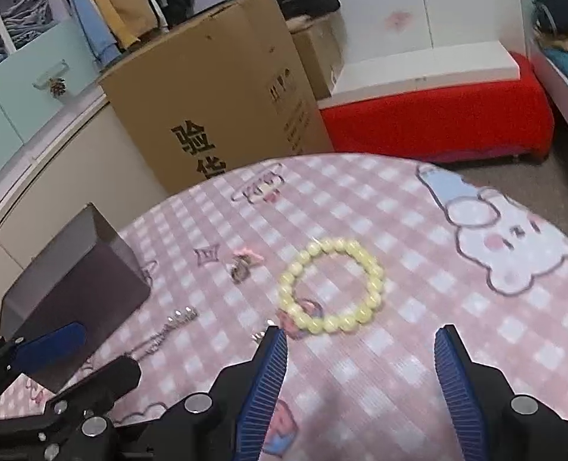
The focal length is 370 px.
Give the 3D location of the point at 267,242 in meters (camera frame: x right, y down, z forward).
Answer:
(-0.013, 0.009, 0.274)

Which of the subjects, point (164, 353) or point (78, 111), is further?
point (78, 111)

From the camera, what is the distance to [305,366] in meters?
0.19

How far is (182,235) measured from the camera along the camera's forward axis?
1.092ft

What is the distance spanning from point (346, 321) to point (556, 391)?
114 millimetres

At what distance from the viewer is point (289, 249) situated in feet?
0.85

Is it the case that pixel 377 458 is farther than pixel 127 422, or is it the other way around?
pixel 127 422

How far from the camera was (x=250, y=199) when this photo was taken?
0.32 meters

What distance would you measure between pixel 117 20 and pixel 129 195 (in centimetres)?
54.0

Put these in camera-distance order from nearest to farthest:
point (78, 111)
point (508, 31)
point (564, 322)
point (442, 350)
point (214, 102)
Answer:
1. point (442, 350)
2. point (564, 322)
3. point (214, 102)
4. point (78, 111)
5. point (508, 31)

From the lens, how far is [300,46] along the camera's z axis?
1.07 m

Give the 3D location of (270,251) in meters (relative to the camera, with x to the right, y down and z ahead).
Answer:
(-0.010, 0.015, 0.265)

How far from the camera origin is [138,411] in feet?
0.70

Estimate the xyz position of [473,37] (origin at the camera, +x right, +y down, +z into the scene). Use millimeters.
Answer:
(687, -766, 1143)

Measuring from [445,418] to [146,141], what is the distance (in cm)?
104.2

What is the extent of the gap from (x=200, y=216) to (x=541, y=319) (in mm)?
289

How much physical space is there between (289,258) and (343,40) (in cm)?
134.0

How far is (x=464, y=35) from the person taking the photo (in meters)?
1.15

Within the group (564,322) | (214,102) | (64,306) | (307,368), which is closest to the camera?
(564,322)

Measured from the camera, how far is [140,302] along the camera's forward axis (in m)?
0.29

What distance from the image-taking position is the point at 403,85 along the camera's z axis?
1.09m

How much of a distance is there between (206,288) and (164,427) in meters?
0.20

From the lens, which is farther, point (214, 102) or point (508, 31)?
point (508, 31)
